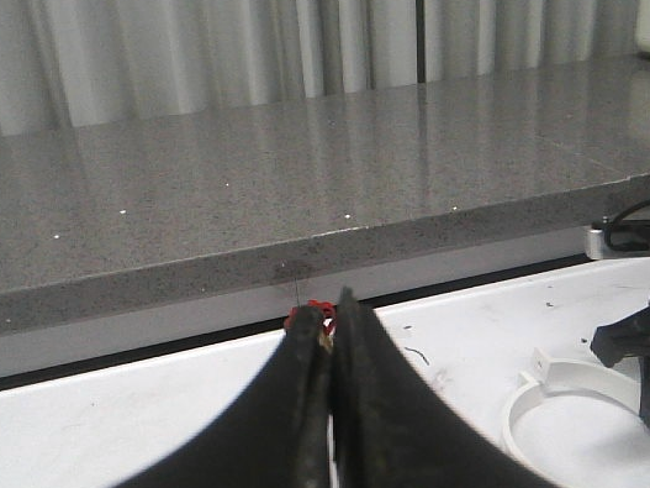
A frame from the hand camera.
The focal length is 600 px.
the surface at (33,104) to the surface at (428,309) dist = 81.7 cm
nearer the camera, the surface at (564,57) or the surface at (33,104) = The surface at (33,104)
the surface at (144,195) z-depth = 72.9 cm
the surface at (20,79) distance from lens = 103.7 cm
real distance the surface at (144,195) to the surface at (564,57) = 98.6 cm
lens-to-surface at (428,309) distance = 62.5 cm
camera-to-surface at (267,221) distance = 62.7 cm
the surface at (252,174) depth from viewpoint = 76.7 cm
